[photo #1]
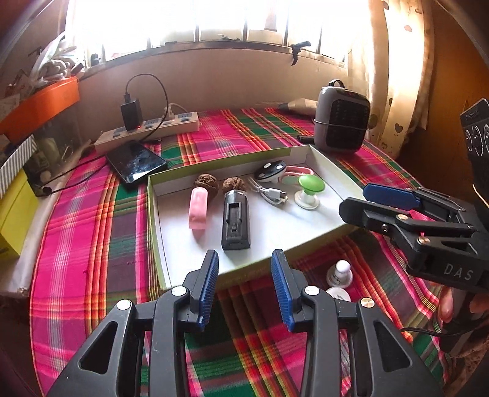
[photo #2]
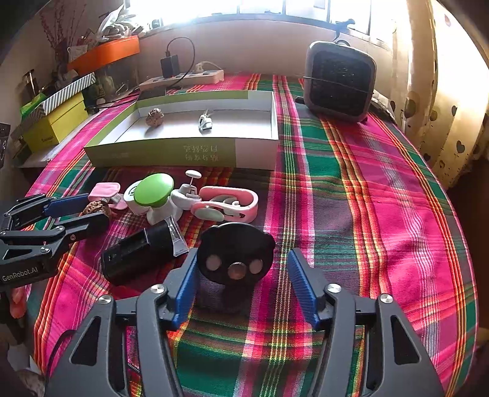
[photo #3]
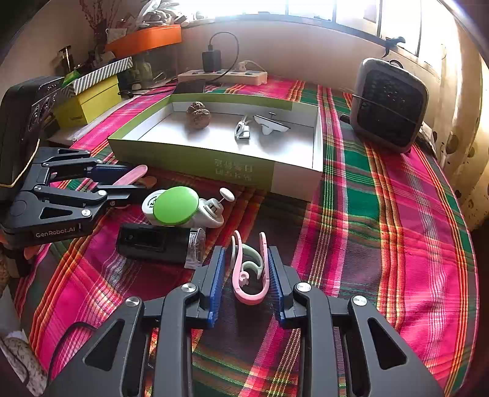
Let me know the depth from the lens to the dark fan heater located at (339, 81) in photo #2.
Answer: About 216 mm.
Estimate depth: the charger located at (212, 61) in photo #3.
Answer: About 391 mm.
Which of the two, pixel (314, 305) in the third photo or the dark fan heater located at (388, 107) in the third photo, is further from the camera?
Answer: The dark fan heater located at (388, 107) in the third photo.
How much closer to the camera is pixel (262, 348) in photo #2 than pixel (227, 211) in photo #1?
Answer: 103 mm.
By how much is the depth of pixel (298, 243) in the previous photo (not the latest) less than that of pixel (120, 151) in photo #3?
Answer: 56 mm.
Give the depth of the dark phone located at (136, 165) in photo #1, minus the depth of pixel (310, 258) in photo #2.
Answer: 143 mm.
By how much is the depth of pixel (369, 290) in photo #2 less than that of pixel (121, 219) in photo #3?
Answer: 45 mm.
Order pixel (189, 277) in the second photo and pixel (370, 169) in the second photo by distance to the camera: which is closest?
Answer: Pixel (189, 277) in the second photo.
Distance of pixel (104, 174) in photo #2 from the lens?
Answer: About 189 mm.
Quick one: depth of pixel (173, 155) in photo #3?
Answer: About 167 mm.
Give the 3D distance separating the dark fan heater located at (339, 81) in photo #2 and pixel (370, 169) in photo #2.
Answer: About 151 mm.
